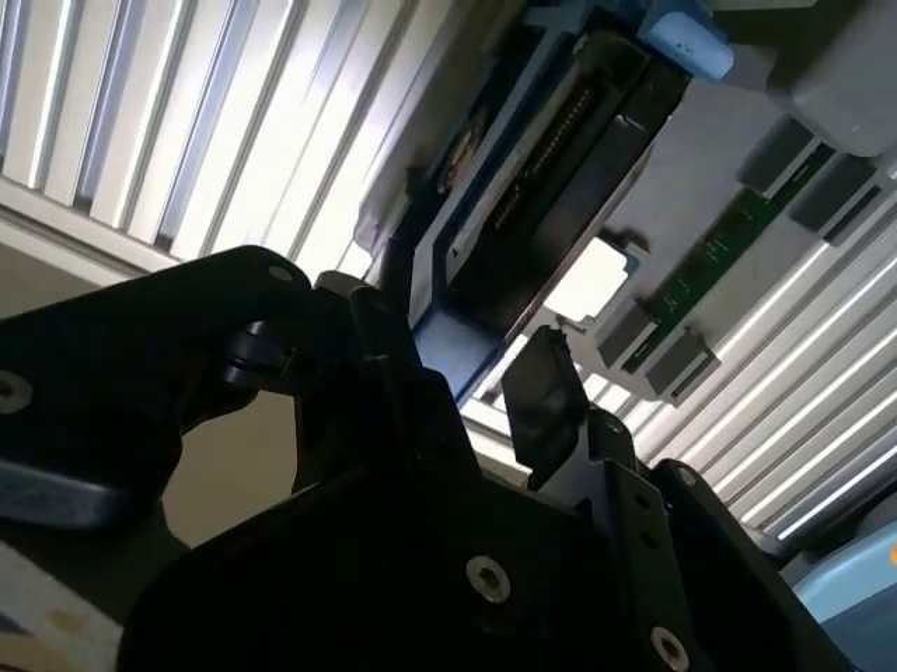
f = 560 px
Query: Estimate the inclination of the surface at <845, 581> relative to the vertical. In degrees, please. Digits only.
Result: 84
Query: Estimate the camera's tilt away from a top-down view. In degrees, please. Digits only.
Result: 33
